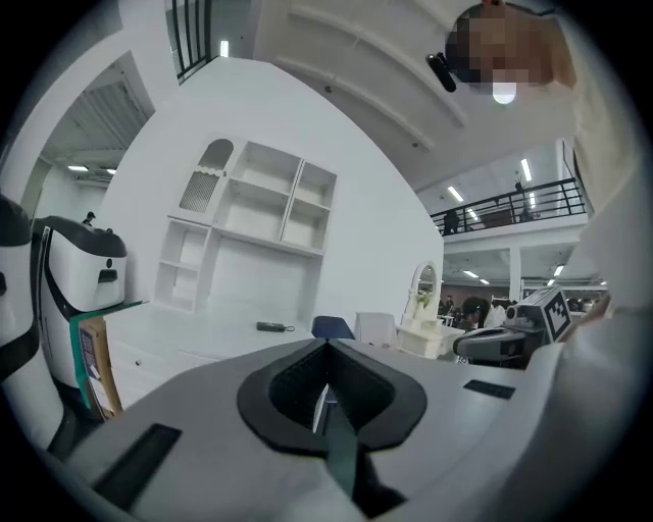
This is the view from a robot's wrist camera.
> Find the distance between the desk at 205,328 and the spot at 372,306.
A. 5.63 metres B. 2.76 metres C. 1.36 metres
C
> Depth reading at the spot at 390,333?
A. 1.41 metres B. 0.33 metres C. 2.94 metres D. 0.68 metres
A
> Could you work out the distance between the spot at 204,156 and the spot at 283,186?
A. 0.32 metres B. 0.62 metres
B
> Need to know the nearer one: the desk at 205,328 or the spot at 204,156.
A. the spot at 204,156 B. the desk at 205,328
B
> Which is the far one, the spot at 212,354 or the spot at 418,179?
A. the spot at 212,354 B. the spot at 418,179
B
> Give me the depth of the spot at 283,186.
A. 1.15 metres B. 1.66 metres
A
> How much distance separates the camera from the spot at 372,306?
A. 0.31 metres B. 1.45 metres C. 0.67 metres D. 0.14 metres
B
